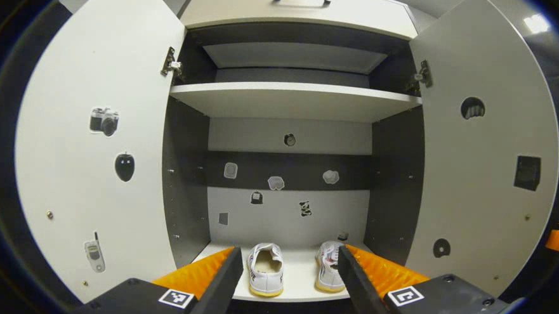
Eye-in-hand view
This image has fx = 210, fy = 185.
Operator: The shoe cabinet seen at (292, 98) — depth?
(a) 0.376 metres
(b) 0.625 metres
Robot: (a)
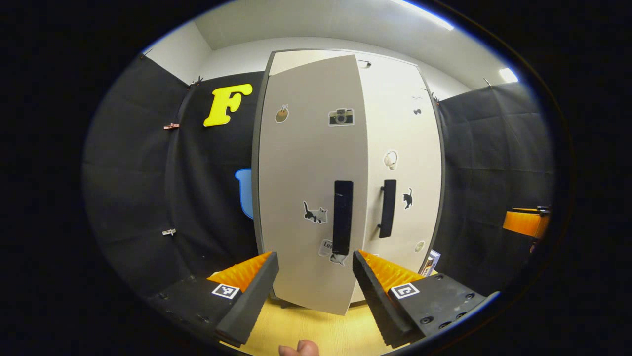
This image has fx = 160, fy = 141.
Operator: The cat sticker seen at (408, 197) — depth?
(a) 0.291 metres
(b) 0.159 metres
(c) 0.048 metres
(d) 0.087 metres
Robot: (a)
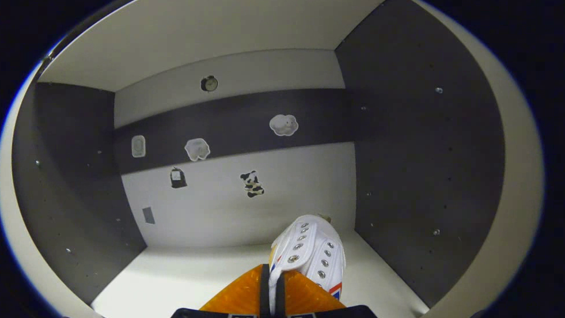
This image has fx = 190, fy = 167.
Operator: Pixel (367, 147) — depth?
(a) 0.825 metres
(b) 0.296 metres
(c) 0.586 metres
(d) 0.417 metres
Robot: (b)
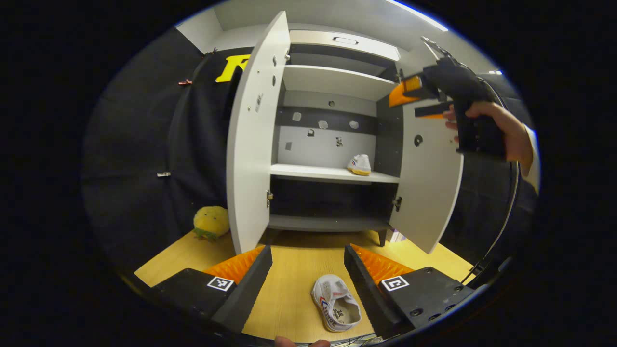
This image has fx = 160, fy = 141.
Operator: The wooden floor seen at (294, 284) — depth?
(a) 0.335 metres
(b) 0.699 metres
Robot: (a)
